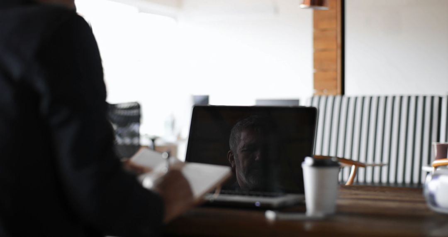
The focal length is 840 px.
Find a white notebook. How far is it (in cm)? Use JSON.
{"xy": [189, 170], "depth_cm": 179.8}
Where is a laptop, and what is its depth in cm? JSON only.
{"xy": [254, 151], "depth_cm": 225.6}
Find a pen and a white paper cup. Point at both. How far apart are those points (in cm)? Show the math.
Pen: pixel (291, 216), depth ≈ 178.0 cm
White paper cup: pixel (320, 187), depth ≈ 182.0 cm
Offset in the image plane ≈ 8.7 cm
Depth offset = 182.0 − 178.0 = 4.0 cm
Total distance = √(offset in the image plane² + depth offset²) = √(8.7² + 4.0²) = 9.6 cm
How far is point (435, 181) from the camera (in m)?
1.853
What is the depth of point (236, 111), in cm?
238.2
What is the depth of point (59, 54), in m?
1.545
